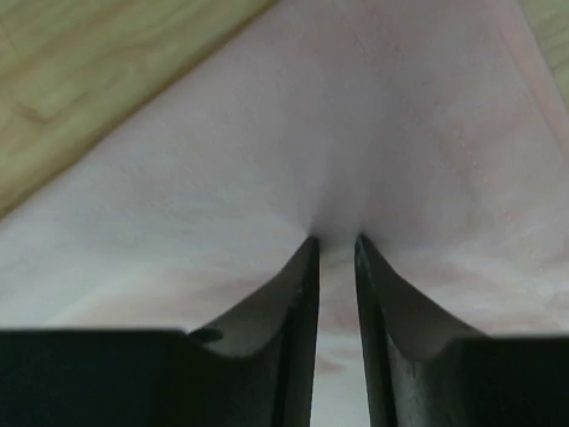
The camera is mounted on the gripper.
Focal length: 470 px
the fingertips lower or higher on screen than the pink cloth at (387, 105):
lower
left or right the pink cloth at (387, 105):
right
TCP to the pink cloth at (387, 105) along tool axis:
0.014 m
